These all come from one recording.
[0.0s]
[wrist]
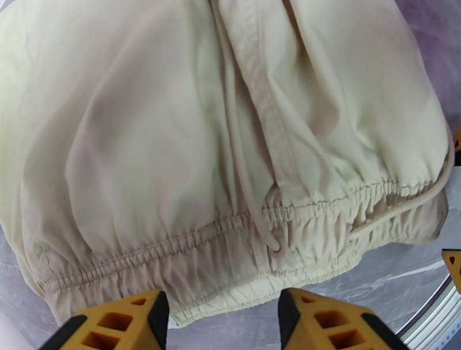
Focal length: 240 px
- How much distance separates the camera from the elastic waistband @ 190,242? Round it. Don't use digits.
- Five inches
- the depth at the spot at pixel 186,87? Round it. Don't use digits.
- Four inches
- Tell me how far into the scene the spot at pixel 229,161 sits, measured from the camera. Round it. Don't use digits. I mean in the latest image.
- Five inches
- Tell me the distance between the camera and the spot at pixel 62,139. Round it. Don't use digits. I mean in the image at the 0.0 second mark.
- Five inches
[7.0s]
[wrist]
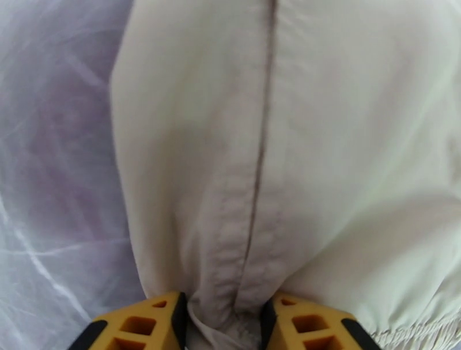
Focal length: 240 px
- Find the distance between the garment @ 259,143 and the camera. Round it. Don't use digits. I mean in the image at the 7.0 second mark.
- Three inches
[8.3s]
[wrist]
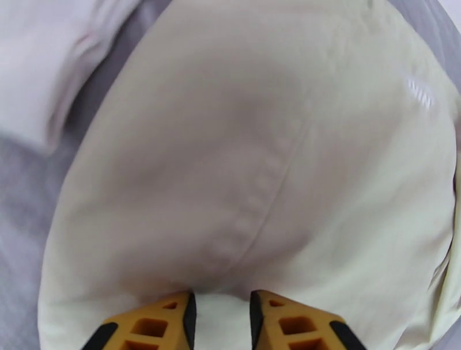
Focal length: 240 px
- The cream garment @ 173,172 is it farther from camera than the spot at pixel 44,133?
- Yep
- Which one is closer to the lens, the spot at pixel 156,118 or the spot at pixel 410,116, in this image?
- The spot at pixel 156,118
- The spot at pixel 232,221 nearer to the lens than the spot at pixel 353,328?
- Yep
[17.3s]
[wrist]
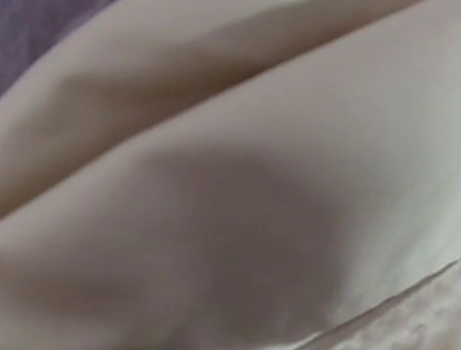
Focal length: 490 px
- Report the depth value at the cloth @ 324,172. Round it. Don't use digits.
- Three inches
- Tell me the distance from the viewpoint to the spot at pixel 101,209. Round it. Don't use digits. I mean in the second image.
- Four inches
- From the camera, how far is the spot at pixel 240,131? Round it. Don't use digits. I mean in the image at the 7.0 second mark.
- Three inches
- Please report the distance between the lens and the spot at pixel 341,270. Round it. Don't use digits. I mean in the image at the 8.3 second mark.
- Four inches
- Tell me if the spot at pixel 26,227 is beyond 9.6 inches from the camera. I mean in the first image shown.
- Nope
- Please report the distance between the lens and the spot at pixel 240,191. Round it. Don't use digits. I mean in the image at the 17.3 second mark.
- Three inches
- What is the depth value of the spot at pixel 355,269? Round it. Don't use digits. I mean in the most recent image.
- Four inches
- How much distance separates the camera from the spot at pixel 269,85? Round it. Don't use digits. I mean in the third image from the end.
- Three inches
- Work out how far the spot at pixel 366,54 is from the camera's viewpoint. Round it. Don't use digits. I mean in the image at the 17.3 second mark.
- Three inches
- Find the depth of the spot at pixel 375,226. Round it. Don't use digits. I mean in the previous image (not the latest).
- Four inches
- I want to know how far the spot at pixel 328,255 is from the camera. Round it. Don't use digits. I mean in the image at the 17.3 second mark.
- Four inches
